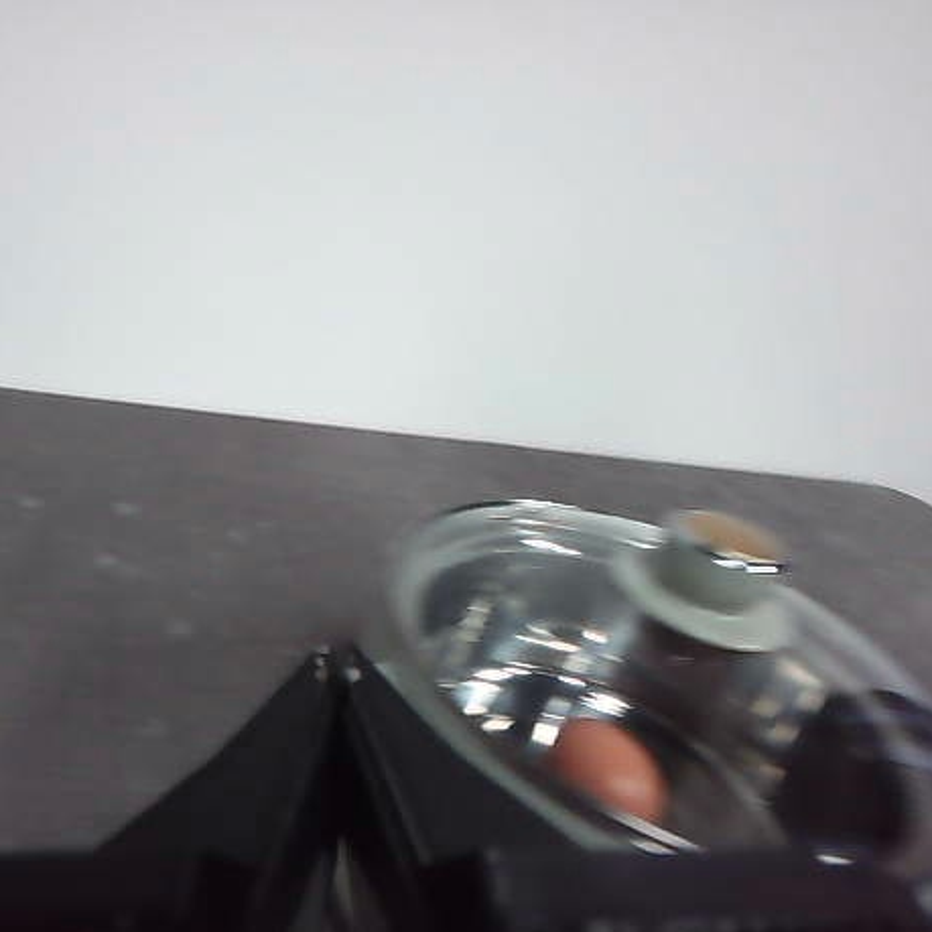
What advance is still needed to bring the fingertips level with the lid?
29.5 cm
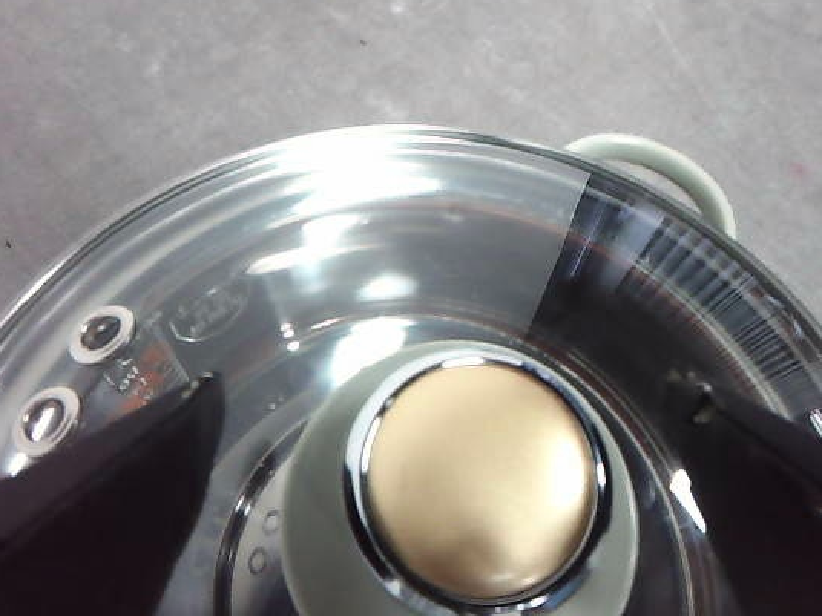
What advance is still needed to bring the fingertips level with the lid?
11.9 cm
